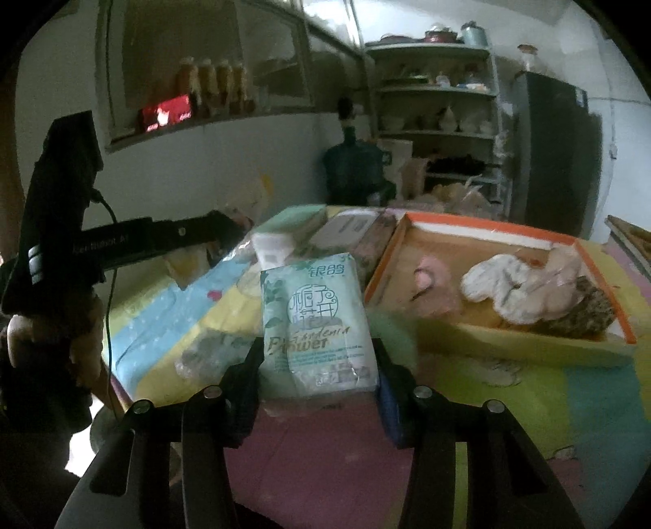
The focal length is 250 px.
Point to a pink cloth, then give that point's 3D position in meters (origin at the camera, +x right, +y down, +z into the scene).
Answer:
(431,285), at (0.106, 0.008, 0.223)

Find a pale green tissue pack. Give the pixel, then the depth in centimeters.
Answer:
(315,321), 10.6 centimeters

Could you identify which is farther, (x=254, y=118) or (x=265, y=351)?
(x=254, y=118)

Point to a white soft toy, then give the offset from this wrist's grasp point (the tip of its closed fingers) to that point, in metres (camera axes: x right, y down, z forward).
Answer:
[512, 285], offset (0.185, -0.029, 0.060)

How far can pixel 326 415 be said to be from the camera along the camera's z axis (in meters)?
0.16

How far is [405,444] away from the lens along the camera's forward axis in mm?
62

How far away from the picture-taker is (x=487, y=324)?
0.19 metres

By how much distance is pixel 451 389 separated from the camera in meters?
0.15

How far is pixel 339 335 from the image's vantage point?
100 mm

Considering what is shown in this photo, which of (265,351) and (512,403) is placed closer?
(265,351)

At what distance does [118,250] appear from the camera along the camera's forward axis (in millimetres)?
94

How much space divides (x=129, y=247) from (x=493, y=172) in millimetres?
2164

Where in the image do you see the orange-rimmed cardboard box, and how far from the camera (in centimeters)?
[480,227], 30.7 centimeters

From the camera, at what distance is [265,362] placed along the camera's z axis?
0.319ft

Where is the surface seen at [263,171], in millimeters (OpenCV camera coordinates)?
(-175, -321, 705)

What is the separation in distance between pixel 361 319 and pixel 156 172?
516 mm

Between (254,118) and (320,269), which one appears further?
(254,118)

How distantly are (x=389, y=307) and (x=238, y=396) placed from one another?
0.18 metres

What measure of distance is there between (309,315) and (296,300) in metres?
0.01

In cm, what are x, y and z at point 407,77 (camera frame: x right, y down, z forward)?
(64.2, -147.3, 133.2)

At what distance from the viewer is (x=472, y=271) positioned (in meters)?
0.23

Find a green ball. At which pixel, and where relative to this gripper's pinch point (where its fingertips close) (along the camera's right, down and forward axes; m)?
[392,333], offset (0.049, 0.002, 0.036)
